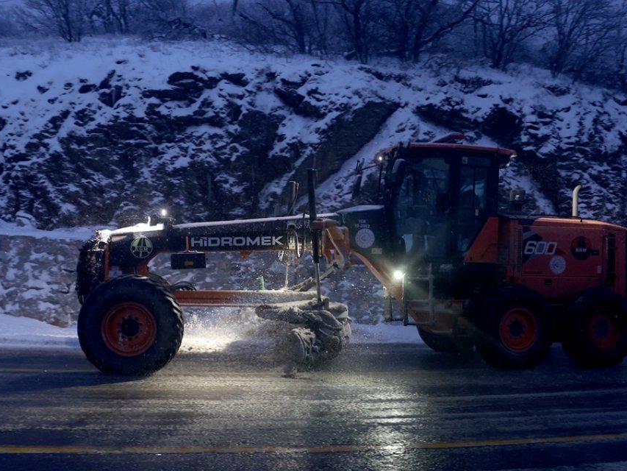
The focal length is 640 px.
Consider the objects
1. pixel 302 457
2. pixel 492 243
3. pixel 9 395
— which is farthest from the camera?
pixel 492 243

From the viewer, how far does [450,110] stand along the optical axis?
1866cm

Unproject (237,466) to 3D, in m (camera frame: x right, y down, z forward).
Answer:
(-0.53, 1.63, 4.52)

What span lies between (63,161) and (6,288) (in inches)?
162

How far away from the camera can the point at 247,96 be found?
697 inches

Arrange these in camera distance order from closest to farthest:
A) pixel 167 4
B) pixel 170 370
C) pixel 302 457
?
pixel 302 457, pixel 170 370, pixel 167 4

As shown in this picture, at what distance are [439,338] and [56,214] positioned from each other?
10.4m

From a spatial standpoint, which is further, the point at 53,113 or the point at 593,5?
the point at 593,5

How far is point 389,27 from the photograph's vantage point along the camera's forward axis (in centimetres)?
2207

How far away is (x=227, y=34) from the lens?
2573 centimetres

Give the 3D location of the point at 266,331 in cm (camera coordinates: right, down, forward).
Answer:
(-67, 137, 907)

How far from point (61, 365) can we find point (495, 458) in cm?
545

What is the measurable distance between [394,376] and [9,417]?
4.17m

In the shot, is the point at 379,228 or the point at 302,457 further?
the point at 379,228

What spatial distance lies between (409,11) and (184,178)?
10.6m

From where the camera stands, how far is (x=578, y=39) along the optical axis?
75.0 feet

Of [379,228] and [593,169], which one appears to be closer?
[379,228]

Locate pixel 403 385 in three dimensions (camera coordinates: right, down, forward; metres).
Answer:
(1.03, 1.70, 7.19)

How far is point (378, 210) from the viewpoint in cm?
897

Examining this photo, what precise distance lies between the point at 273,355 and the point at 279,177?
889cm

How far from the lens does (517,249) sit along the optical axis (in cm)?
903

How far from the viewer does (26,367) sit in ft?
25.4

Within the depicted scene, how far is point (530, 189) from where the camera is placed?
1769cm
